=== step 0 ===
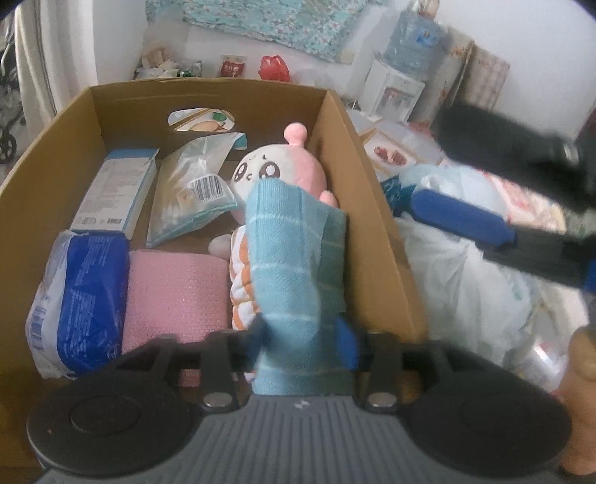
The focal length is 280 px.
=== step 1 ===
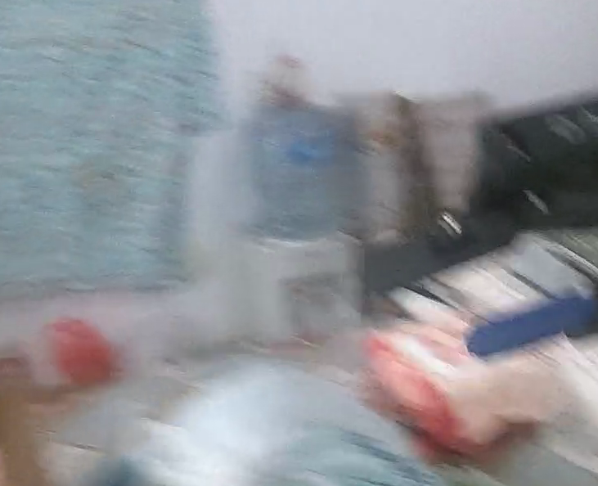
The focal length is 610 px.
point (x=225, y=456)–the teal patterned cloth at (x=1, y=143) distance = 1.750m
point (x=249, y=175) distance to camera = 1.895m
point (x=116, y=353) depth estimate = 1.895m
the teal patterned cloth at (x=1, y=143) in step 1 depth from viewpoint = 1.748m
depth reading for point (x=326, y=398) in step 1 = 0.376m
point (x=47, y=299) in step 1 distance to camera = 1.850m
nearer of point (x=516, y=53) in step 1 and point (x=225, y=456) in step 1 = point (x=225, y=456) in step 1
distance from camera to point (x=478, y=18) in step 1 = 2.077m
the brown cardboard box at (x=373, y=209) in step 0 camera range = 0.179m
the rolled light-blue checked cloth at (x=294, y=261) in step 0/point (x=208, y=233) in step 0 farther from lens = point (x=208, y=233) in step 0
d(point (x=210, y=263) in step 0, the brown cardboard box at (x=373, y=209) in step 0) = 0.150m
